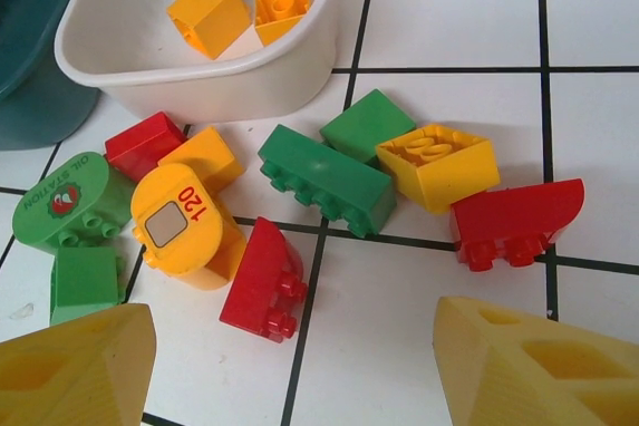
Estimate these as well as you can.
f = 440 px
Does the white tray at (204, 86) appear to the left or to the right of the yellow brick at (438, 164) in the frame?

Left

Is the red wedge to the left of the parallel jaws? Reply YES or NO.

NO

With respect to the yellow brick at (438, 164), is the red curved brick at (265, 281) on the right or the left as seen in the photo?

Left

which way does the yellow brick at (438, 164) need to move to get to the long green brick at (327, 178)? left or right?

Left

